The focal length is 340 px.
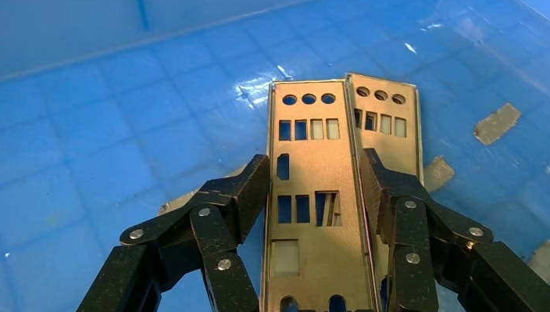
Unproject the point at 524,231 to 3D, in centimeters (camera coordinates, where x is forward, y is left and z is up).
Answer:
(18.9, -14.5, -4.4)

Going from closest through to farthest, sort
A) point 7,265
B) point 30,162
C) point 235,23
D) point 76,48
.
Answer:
1. point 7,265
2. point 30,162
3. point 76,48
4. point 235,23

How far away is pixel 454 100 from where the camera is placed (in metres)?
0.240

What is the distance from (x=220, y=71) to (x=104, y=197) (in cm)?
10.9

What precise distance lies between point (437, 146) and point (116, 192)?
0.641ft

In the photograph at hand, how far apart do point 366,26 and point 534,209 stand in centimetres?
18.0

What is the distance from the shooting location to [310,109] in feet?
0.655

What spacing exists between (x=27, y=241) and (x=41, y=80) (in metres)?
0.106

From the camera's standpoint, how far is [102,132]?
20.5 centimetres

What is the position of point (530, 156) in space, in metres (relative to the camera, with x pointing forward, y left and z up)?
(0.218, -0.171, -0.001)

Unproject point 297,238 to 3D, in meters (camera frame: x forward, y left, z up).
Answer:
(0.159, -0.011, -0.039)

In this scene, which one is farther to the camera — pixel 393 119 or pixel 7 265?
pixel 393 119

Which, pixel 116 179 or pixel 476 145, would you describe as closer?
pixel 116 179

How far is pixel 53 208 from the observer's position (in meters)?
0.179

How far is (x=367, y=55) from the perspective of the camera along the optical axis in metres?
0.258

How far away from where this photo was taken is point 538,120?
9.27 inches

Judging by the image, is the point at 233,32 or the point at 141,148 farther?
the point at 233,32

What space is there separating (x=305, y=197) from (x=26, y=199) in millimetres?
144

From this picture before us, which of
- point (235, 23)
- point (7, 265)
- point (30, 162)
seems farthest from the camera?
point (235, 23)

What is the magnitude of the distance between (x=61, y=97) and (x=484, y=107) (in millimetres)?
286

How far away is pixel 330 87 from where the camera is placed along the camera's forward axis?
20.9 cm

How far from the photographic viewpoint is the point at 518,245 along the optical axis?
18.5 centimetres

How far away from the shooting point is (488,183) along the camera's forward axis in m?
0.205
